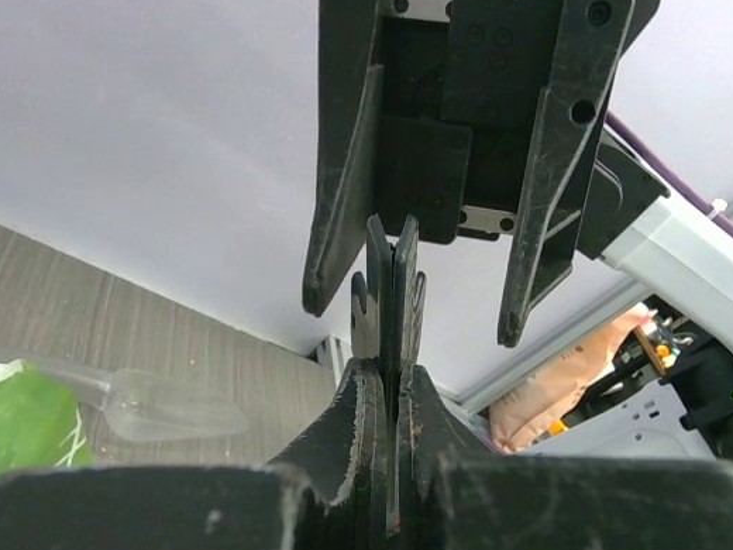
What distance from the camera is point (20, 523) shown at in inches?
1.27

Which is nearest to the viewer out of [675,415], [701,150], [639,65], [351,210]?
[351,210]

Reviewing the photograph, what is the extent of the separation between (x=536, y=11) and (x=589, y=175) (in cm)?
6.1

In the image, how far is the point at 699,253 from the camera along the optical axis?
322 mm

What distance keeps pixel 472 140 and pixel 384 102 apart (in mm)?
38

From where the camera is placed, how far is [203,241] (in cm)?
61.3

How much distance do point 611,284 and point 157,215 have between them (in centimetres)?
60.7

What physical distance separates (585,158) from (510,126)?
1.19 inches

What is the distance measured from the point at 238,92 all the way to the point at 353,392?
468 millimetres

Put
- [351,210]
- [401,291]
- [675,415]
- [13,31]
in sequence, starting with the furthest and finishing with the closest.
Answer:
[13,31] > [675,415] > [351,210] > [401,291]

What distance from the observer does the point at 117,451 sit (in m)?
0.45

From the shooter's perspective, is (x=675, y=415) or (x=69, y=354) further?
(x=69, y=354)

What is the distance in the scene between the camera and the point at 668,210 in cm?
30.5

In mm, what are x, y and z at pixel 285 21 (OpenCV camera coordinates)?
(-69, -218, 492)

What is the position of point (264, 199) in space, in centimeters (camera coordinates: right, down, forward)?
(-10.7, -7.9, 59.8)

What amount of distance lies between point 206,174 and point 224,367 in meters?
0.20

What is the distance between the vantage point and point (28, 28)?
0.46 m

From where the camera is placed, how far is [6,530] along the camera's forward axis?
32 mm

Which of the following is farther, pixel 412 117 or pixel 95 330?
pixel 95 330

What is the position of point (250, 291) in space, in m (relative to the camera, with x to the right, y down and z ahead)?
(-0.138, 0.020, 0.673)

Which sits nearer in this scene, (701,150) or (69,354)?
(69,354)

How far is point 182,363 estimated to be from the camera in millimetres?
557

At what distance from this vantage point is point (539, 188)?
17.1 centimetres
